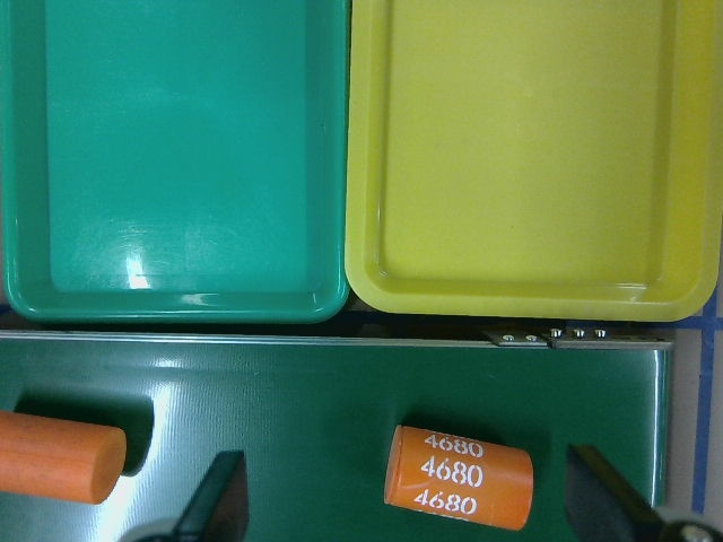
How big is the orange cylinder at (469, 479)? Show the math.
Actual size: about 8.5 cm
Endpoints: (389, 463), (531, 492)
Size in pixels = sqrt((531 - 389)^2 + (492 - 463)^2) = 145 px
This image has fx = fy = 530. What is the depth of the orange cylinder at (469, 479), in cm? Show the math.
Distance from the camera = focal length * actual size / size in pixels = 530 * 8.5 / 145 = 31.1 cm
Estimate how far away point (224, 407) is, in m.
0.34
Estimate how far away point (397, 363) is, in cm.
33.7
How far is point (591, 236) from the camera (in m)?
0.40
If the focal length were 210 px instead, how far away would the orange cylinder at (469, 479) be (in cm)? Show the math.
Distance from the camera = focal length * actual size / size in pixels = 210 * 8.5 / 145 = 12.3 cm
